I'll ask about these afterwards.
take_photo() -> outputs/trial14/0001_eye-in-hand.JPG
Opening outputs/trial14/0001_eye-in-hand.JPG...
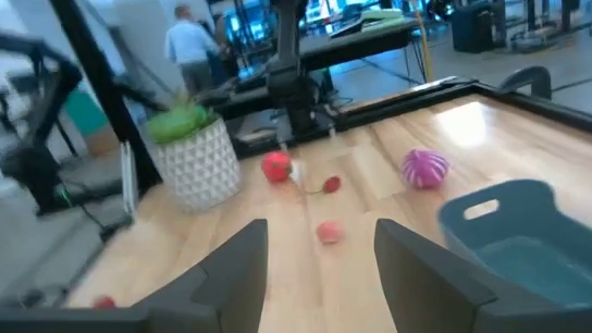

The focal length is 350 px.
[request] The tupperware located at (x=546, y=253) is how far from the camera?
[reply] Roughly 1.0 ft from the viewpoint.
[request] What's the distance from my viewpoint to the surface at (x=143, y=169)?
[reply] About 2.5 ft from the camera.
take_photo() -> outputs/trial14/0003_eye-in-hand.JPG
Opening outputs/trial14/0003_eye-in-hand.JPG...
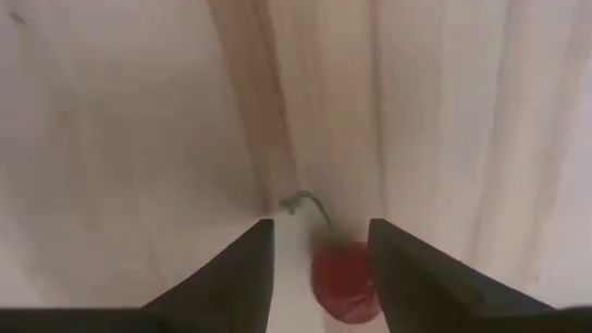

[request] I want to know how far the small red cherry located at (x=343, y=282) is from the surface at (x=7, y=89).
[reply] Roughly 0.3 ft in a straight line.
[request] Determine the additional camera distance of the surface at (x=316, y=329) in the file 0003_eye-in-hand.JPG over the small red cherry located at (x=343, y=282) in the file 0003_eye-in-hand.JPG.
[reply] 0.1 ft farther.
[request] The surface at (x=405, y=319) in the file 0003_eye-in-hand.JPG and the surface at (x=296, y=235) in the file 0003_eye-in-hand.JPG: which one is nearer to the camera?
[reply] The surface at (x=405, y=319) in the file 0003_eye-in-hand.JPG is closer.
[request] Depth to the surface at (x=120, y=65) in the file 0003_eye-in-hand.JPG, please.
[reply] It's 0.3 ft away.
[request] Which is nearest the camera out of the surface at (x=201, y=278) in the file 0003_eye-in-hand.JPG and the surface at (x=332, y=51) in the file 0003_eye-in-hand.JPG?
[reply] The surface at (x=201, y=278) in the file 0003_eye-in-hand.JPG is closest.
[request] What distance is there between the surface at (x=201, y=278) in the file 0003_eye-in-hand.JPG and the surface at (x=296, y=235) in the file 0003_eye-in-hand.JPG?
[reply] roughly 0.2 ft
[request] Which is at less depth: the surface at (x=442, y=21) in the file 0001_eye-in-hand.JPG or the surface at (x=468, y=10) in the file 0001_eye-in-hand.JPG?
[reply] The surface at (x=468, y=10) in the file 0001_eye-in-hand.JPG sits closer.
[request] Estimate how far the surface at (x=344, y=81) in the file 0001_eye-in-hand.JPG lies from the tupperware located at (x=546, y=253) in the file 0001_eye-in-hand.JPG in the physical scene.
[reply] About 13.8 ft apart.
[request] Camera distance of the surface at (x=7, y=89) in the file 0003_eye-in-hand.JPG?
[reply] The camera is 0.3 ft from the surface at (x=7, y=89) in the file 0003_eye-in-hand.JPG.
